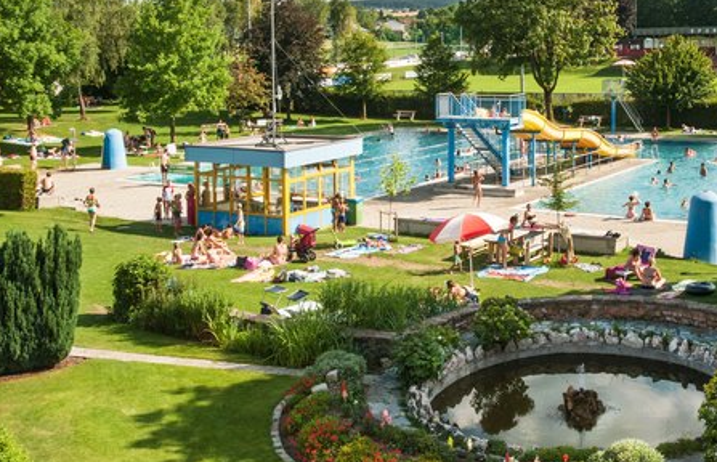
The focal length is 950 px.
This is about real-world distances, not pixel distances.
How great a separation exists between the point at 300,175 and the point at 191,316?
12.5 m

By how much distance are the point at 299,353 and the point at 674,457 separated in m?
7.41

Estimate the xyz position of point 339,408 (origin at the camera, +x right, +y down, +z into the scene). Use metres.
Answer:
(-0.30, 2.75, 14.72)

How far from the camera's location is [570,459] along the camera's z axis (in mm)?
12944

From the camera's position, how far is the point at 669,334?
19.3 meters

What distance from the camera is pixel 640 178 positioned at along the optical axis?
151ft

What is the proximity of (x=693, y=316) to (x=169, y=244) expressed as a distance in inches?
658

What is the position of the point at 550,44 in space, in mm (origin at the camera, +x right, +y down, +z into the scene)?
(11079, -10768, 53982)

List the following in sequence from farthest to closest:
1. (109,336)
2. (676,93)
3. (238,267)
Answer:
(676,93), (238,267), (109,336)

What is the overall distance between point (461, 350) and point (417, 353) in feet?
5.97

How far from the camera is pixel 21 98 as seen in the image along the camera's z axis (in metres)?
50.8

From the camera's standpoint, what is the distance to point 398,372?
55.6 ft

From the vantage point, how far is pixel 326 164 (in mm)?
38107

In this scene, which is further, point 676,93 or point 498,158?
point 676,93

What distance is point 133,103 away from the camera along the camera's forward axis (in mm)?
53651

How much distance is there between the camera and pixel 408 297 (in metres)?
19.9

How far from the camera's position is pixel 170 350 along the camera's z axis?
19.3m

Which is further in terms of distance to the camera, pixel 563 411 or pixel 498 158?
pixel 498 158

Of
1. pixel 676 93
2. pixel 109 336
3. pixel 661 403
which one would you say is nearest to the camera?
pixel 661 403

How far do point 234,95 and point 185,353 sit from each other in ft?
150

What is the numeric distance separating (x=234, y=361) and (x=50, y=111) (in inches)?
1513

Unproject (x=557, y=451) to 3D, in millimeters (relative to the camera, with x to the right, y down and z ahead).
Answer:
(2802, 3111, 13187)

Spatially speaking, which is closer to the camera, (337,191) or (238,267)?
(238,267)
